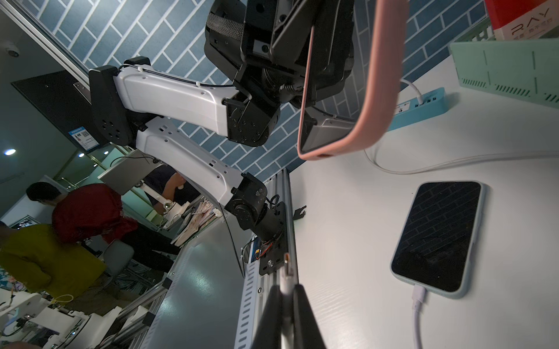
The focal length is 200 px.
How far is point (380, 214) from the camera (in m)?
0.32
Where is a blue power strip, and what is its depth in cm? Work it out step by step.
Location: (412, 113)
Opposite edges: (412, 99), (419, 121)
Apparent span = √((419 − 412)² + (121 − 99)²) = 23 px
True span ≈ 4.8 cm
Distance from the camera = focal length × true span ÷ apparent span = 200 × 4.8 ÷ 23 = 41.7 cm
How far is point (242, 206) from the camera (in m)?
0.40
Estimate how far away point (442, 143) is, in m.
0.34
